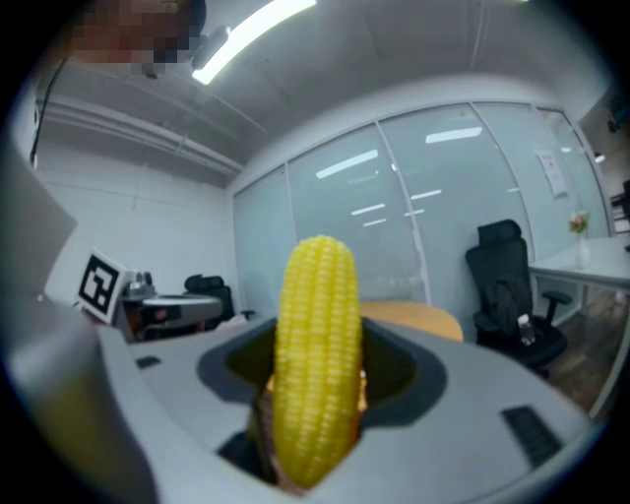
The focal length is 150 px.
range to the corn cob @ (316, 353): 0.065 m
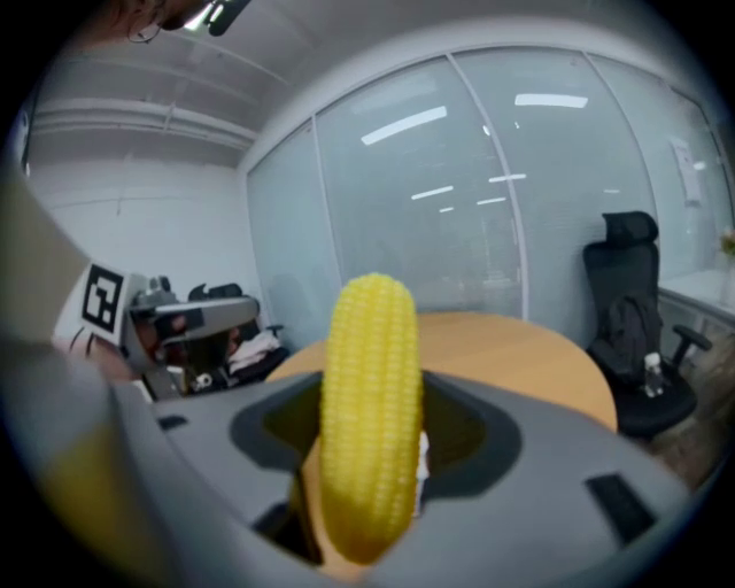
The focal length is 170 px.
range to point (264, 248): 1.539 m
